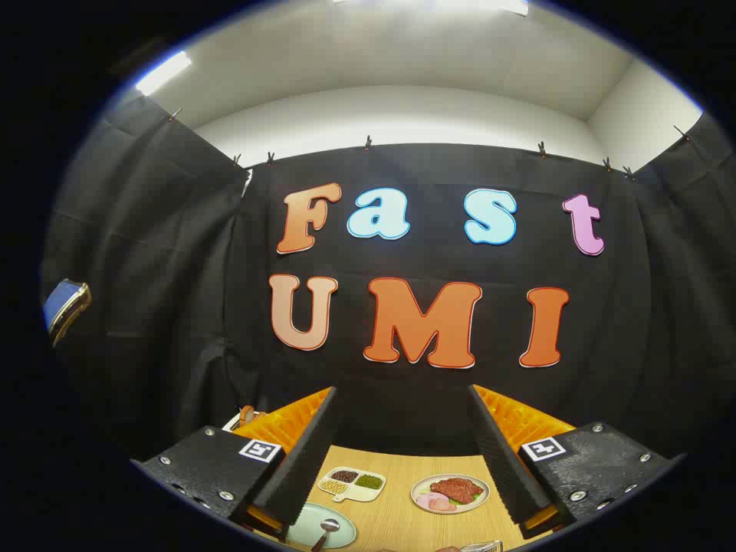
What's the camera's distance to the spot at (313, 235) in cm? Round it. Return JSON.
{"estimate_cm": 91}

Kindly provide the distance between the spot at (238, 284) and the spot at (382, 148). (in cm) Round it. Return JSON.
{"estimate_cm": 87}

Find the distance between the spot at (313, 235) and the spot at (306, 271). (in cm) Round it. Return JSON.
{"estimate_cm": 15}

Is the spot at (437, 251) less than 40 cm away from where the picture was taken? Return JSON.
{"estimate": false}

